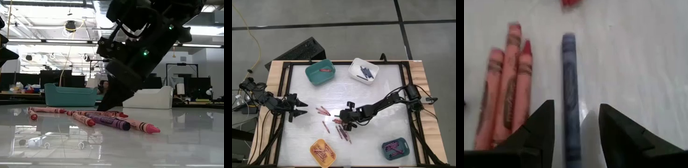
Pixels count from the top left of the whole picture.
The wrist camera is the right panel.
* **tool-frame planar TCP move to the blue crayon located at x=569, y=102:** left 0.004 metres, up 0.001 metres
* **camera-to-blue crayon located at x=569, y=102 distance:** 0.118 metres
